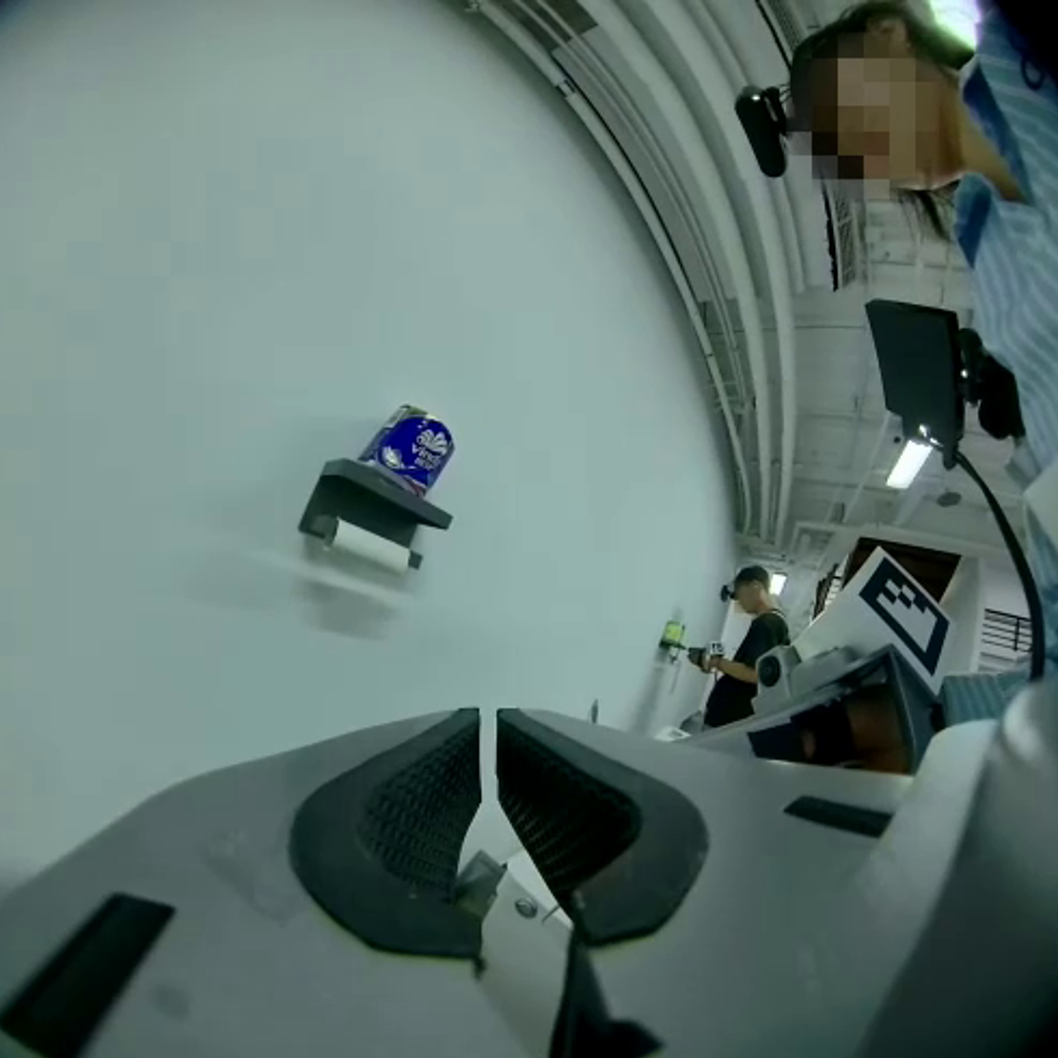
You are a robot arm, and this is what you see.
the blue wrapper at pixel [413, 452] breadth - 90 millimetres.
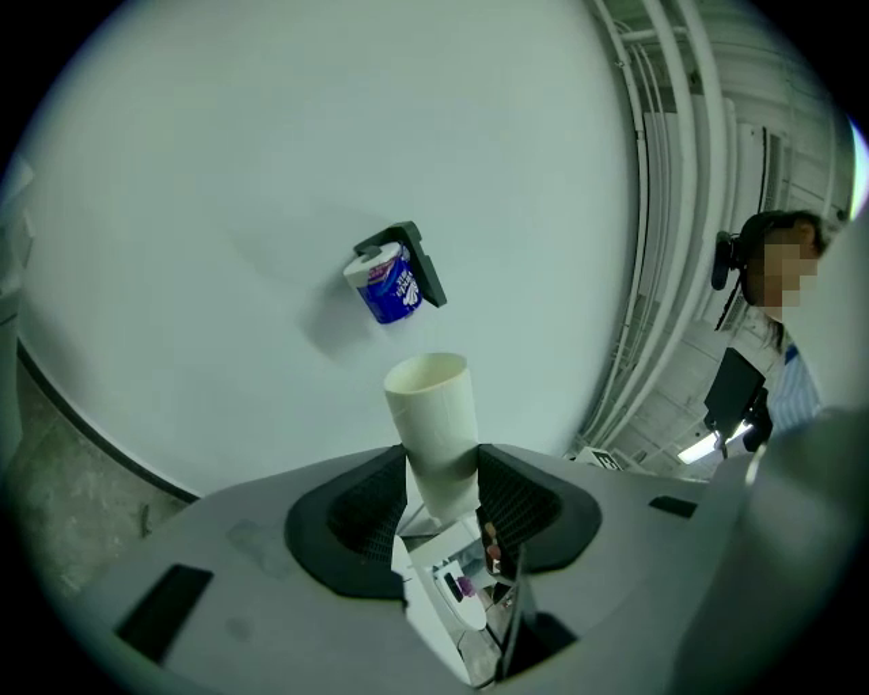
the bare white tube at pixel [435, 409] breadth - 36 millimetres.
